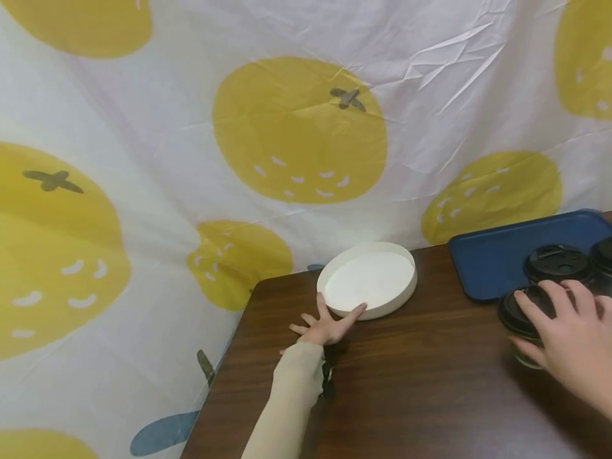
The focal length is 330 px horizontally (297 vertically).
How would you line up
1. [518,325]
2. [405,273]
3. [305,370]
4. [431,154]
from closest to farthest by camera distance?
[518,325] → [305,370] → [431,154] → [405,273]

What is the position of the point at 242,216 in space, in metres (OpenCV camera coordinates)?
(-0.141, -0.032, 0.750)

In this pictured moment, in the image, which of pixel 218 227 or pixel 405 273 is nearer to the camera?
pixel 405 273

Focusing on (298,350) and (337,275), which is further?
(337,275)

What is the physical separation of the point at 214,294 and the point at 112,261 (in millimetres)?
252

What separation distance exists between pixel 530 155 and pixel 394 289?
0.390 metres

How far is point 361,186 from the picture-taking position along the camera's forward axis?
2.137ft

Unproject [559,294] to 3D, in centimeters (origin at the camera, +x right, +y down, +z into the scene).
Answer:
(30.1, 8.5, 36.2)

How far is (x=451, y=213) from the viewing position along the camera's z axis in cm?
67.8

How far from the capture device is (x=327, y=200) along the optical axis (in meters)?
0.694

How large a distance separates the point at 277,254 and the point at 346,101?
0.433 m

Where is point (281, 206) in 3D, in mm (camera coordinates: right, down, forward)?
(-53, -55, 730)

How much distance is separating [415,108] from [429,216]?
261 millimetres

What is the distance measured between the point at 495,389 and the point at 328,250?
1.518 feet

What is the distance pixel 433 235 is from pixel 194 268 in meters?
0.536

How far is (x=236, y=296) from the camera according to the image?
32.25 inches

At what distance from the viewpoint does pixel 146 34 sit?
544 mm

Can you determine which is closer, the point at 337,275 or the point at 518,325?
the point at 518,325

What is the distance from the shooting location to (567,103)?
0.538 m

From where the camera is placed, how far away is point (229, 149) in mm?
671

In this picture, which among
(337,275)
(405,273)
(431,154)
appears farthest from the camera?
(337,275)

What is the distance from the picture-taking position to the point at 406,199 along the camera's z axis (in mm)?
663

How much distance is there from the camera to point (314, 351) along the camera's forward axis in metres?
0.491
